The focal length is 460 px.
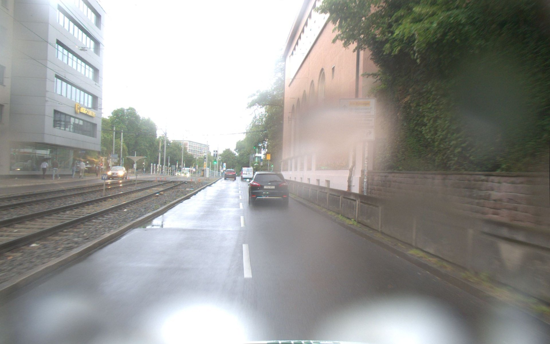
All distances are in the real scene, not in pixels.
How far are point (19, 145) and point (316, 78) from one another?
2697 centimetres

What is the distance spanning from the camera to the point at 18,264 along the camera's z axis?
6859 millimetres

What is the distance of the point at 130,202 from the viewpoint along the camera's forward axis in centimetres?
2135

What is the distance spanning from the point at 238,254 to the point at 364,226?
477 centimetres

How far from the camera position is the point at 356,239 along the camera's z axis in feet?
35.1

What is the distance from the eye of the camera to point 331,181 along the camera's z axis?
2667cm

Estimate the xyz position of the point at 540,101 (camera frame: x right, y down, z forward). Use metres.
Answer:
(5.01, -1.23, 8.90)

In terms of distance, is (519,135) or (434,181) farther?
(434,181)

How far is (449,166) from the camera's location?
13585 millimetres

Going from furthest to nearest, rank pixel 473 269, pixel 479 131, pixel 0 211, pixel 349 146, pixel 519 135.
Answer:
pixel 349 146
pixel 0 211
pixel 479 131
pixel 519 135
pixel 473 269

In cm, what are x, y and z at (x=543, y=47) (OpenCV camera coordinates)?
(511, -225, 896)

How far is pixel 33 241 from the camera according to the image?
356 inches

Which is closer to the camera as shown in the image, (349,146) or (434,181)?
(434,181)

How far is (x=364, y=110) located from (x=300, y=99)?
81.7 feet

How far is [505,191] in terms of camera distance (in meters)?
9.48

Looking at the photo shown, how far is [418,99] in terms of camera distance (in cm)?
1472

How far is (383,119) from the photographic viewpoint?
69.4 feet

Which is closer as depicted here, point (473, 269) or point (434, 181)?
point (473, 269)

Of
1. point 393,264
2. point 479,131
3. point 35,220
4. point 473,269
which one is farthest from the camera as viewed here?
point 35,220

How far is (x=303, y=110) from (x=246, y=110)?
25278 mm

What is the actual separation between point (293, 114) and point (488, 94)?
1548 inches

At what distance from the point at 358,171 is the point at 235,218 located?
27.0 feet

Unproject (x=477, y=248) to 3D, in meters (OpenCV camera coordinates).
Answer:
(2.85, 1.10, 6.66)
